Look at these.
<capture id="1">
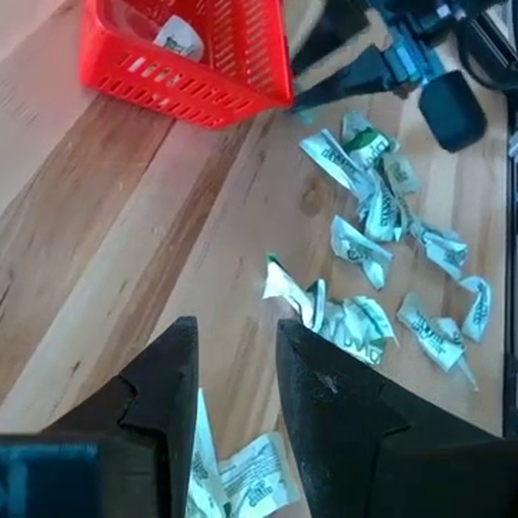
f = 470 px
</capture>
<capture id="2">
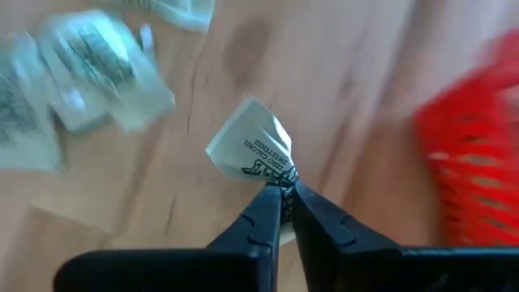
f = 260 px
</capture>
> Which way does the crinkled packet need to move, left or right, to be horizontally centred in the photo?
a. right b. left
a. right
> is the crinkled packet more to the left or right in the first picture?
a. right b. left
a. right
